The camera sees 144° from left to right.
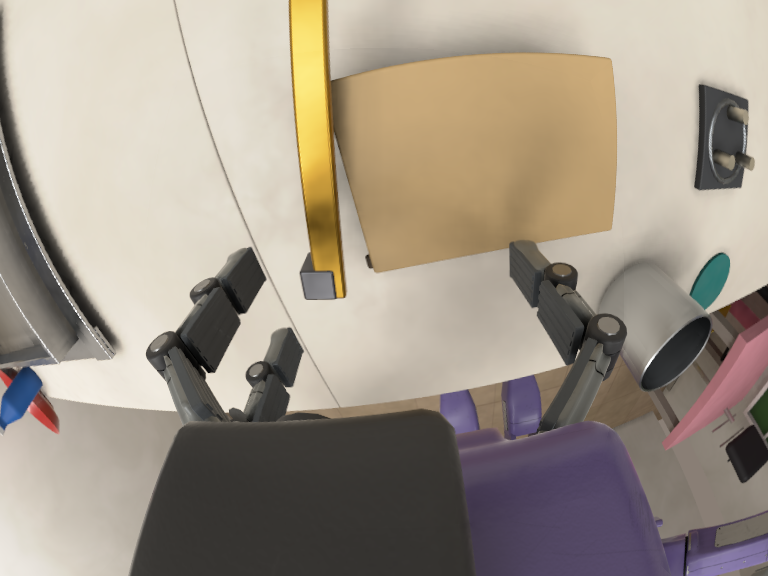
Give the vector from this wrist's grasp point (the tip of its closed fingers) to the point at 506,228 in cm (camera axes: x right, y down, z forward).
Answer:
(6.6, -3.2, 0.8)

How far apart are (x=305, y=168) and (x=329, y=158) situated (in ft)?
0.041

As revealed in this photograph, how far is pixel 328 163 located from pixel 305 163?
1.1 centimetres

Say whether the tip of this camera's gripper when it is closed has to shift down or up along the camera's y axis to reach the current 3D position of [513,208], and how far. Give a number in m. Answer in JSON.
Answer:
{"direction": "up", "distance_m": 0.042}

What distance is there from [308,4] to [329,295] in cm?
15.0

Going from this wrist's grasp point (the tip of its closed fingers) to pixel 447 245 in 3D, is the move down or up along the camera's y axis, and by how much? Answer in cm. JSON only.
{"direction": "up", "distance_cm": 2.2}

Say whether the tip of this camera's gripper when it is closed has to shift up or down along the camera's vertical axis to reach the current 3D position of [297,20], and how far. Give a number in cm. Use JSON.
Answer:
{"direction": "up", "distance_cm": 11.2}

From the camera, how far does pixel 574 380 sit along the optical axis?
0.239 feet

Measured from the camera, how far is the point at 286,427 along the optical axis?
0.026 m

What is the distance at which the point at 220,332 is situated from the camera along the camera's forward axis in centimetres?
10.7

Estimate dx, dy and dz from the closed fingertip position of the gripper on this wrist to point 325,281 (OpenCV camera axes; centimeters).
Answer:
(-3.5, -0.1, 1.2)

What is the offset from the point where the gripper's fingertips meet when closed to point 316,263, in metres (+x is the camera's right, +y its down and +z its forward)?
(-0.039, -0.011, 0.006)

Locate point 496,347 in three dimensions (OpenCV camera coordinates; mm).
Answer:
(117, 62, 301)

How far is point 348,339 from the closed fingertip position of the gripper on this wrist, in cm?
15.3

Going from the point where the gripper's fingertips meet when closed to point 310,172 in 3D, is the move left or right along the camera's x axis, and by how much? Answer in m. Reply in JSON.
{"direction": "left", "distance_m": 0.037}

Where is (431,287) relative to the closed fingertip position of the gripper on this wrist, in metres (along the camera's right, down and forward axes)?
(0.037, 0.002, 0.104)

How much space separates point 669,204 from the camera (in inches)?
7.96

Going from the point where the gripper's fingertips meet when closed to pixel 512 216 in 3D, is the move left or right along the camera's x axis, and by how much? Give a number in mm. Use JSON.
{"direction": "right", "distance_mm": 69}

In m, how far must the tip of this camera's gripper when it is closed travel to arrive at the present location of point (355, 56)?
0.149

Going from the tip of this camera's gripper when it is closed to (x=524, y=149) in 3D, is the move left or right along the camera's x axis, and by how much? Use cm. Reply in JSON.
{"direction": "right", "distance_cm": 7.0}
